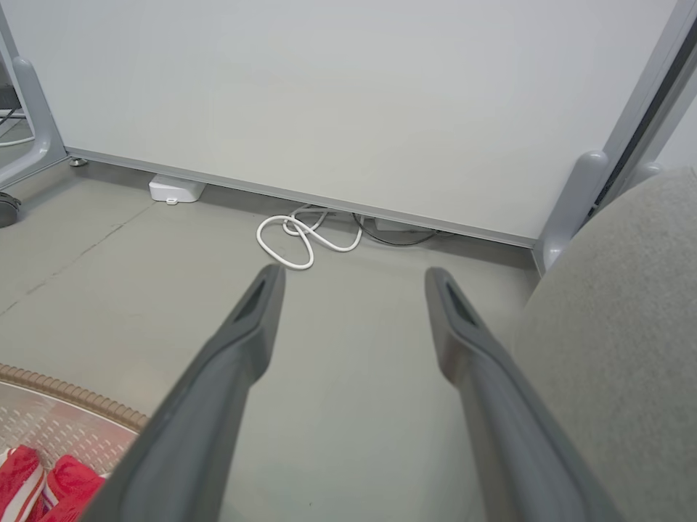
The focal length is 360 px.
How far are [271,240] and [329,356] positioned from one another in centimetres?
26.7

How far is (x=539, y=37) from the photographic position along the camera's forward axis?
0.41 metres

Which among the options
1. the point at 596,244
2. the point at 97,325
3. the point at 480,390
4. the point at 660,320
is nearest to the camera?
the point at 480,390

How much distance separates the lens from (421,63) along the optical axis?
46.2cm

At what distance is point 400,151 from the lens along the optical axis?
54.5 cm

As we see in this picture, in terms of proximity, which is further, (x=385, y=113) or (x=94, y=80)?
(x=94, y=80)

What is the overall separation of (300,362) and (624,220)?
380 mm

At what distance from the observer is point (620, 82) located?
41.8 cm

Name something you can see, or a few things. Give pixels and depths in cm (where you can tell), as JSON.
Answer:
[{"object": "looped white cable", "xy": [292, 243]}, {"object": "grey seat", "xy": [658, 327], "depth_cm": 17.1}]

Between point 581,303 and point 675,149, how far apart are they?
1.262ft

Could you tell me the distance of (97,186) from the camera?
2.421ft

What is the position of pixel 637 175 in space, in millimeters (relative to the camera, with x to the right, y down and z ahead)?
(406, -121, 476)

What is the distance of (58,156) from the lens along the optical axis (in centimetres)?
69.6

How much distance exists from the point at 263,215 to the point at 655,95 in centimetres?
64.0

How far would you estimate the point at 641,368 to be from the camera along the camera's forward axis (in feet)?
0.56

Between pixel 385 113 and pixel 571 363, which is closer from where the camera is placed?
pixel 571 363

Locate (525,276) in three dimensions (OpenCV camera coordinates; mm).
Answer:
(317, 29, 627)

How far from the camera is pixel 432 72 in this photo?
46.6cm
